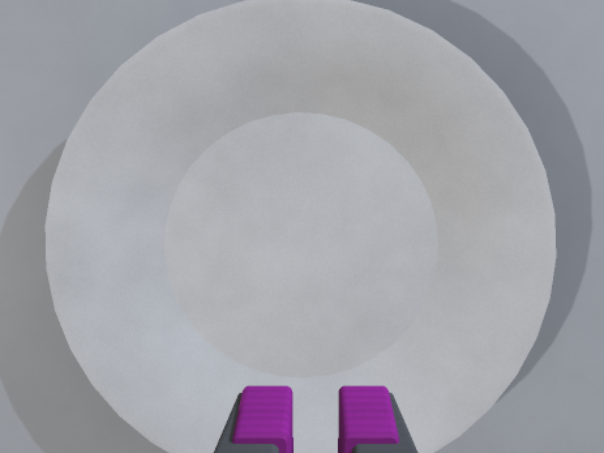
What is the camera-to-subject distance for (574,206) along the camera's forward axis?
293 millimetres

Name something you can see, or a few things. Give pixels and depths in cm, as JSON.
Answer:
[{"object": "plate", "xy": [299, 227], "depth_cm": 29.2}]

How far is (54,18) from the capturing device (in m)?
0.278

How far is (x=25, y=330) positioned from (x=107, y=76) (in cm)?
11.5

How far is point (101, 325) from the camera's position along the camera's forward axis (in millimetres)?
289

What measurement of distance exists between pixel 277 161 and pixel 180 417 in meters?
0.114

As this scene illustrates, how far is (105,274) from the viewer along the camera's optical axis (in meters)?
0.287

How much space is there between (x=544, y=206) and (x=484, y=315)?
0.051 meters

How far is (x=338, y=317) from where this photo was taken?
30.1 cm

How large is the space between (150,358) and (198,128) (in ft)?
0.318

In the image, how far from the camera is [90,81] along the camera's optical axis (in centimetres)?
28.4

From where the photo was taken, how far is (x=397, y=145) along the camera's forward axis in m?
0.283

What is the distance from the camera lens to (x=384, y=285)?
297mm

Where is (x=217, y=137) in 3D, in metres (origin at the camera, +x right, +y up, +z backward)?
(-0.034, 0.035, -0.284)

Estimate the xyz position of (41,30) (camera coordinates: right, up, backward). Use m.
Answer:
(-0.101, 0.076, -0.279)
